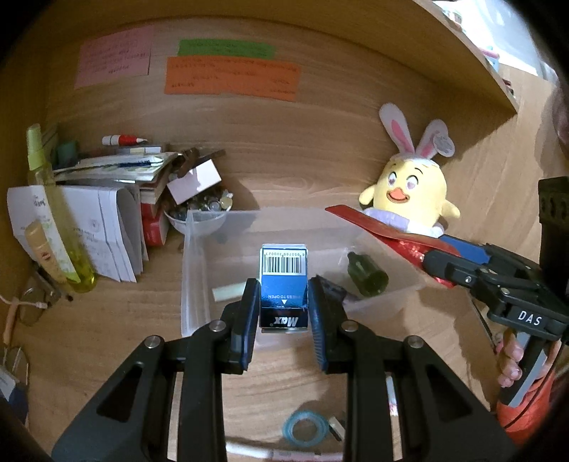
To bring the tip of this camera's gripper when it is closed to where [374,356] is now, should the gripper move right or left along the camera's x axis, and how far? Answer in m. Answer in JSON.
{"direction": "right", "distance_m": 0.030}

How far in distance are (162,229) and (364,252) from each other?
0.31 metres

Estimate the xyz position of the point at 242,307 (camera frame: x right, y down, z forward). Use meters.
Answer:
(-0.019, 0.035, 0.091)

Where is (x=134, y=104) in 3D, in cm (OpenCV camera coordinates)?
(-23.2, -19.4, 23.6)

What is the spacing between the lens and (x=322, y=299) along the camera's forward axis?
9.7 centimetres

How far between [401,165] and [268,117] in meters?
0.25

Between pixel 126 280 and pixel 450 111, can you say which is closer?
pixel 126 280

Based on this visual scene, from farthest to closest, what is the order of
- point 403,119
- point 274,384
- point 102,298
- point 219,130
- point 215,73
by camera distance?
point 403,119 → point 219,130 → point 215,73 → point 102,298 → point 274,384

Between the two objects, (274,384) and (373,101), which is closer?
(274,384)

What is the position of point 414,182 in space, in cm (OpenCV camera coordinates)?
(22.8, -8.2, 33.0)

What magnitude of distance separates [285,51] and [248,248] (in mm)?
313

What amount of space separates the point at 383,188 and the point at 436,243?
27.4 centimetres

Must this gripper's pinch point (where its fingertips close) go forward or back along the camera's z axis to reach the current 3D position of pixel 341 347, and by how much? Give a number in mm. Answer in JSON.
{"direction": "back", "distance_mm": 60}

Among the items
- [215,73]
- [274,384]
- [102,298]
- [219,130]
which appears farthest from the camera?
[219,130]

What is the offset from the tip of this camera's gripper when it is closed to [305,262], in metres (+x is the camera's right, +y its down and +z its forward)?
(0.012, -0.016, -0.008)

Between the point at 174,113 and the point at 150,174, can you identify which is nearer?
the point at 150,174

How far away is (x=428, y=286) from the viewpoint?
0.32 m

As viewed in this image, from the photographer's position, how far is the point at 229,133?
0.32 m

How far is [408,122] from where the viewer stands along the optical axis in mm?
377

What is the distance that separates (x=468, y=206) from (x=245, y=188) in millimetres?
437

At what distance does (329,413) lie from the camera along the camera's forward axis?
0.15 meters

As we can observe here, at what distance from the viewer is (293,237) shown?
0.32 meters

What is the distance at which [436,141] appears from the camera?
0.33m

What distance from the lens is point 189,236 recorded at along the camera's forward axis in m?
0.21

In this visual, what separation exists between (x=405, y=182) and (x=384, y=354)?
1.164 feet

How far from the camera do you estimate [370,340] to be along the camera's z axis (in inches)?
2.68

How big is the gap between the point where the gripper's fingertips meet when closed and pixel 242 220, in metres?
0.16
